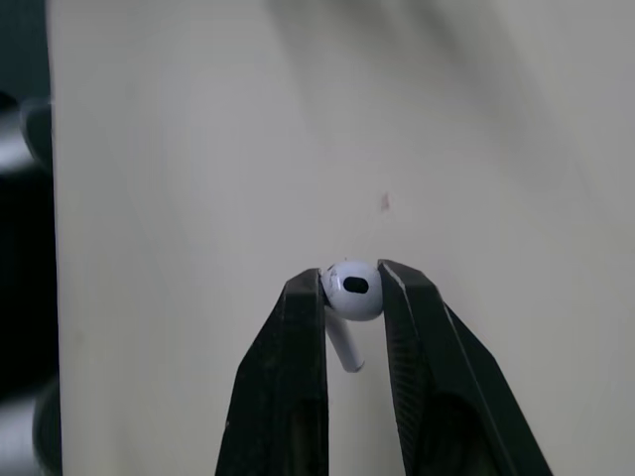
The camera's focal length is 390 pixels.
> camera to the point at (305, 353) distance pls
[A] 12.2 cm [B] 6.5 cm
[B]
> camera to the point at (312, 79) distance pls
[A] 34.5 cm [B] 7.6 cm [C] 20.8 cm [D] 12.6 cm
[C]
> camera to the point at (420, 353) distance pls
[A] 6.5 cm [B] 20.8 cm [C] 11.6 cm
[A]
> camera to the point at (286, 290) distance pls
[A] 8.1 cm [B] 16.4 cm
[A]
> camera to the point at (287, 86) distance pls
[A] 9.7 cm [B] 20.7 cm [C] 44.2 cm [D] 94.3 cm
[B]
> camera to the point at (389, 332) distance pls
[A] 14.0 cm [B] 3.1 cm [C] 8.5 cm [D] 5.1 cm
[C]
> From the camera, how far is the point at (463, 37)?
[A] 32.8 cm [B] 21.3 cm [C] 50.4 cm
[B]
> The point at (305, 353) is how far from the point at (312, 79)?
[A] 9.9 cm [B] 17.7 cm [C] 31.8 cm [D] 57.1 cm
[B]
